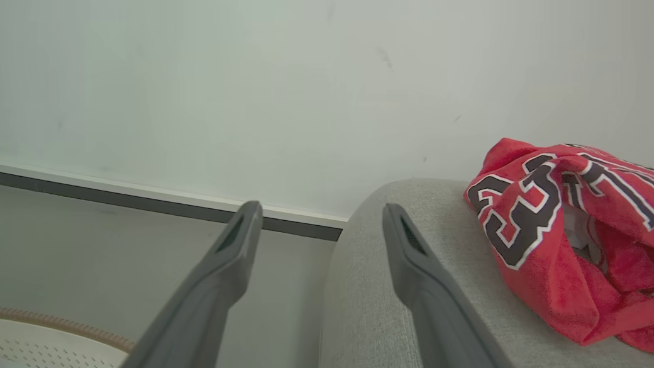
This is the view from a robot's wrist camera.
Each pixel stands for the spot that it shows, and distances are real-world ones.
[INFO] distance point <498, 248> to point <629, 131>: 0.595 meters.
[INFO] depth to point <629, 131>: 0.568 meters.
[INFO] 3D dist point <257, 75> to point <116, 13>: 0.258 meters.
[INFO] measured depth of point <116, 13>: 0.515 meters.
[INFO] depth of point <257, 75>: 0.559 meters.
